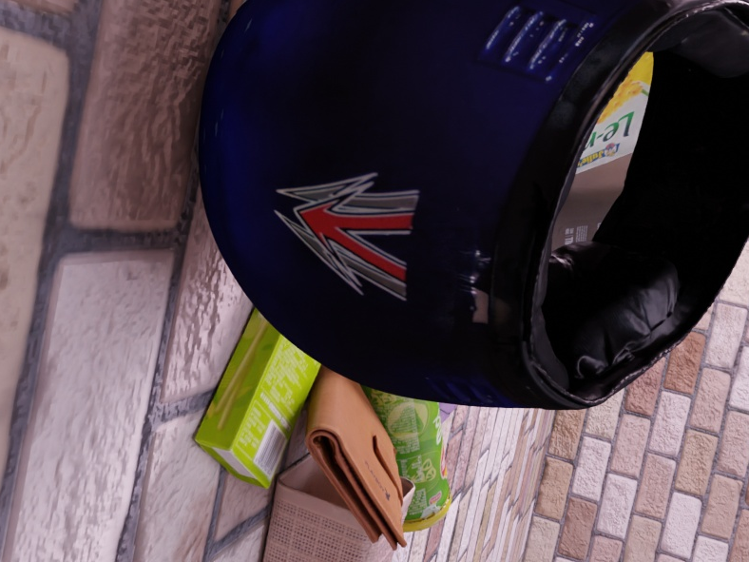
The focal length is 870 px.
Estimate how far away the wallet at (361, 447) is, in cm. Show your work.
Endpoints: (314, 381), (405, 545)
Real size ≈ 13.3 cm
Size in the image = √((405 − 314)² + (545 − 381)²) = 188 px
Distance from the camera = focal length × real size / size in the image = 870 × 13.3 / 188 = 61.5 cm
